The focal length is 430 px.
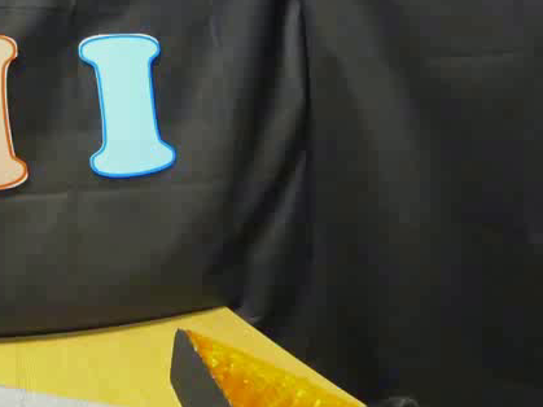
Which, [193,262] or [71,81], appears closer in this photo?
[71,81]

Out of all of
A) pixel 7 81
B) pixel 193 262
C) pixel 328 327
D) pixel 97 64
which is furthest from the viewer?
pixel 328 327

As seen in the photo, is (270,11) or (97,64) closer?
(97,64)

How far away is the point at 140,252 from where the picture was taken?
2.517 feet

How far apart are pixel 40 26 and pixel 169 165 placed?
1.292ft

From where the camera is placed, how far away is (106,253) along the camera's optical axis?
729 mm

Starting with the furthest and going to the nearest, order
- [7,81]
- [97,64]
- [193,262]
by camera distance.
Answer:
[193,262], [97,64], [7,81]

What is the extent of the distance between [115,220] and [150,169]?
5.23 inches

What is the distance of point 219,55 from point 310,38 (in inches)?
11.13

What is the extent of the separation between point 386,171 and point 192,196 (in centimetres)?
43.7

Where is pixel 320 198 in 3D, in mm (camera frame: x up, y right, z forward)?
(10, 123, 1020)

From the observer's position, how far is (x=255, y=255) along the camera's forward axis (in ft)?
3.120

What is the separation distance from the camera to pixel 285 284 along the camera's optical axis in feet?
3.279

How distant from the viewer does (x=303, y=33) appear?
39.47 inches

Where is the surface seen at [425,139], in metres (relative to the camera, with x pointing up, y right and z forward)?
(0.134, 0.346, 0.848)

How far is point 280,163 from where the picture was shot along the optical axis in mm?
949

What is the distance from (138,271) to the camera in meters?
0.768

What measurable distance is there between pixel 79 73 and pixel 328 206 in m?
0.655

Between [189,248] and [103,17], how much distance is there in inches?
21.85

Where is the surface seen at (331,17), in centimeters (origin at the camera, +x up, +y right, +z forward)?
(49.2, 19.2, 94.5)

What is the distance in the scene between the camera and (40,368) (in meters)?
0.556

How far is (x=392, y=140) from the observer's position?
898 millimetres

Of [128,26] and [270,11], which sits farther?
[270,11]
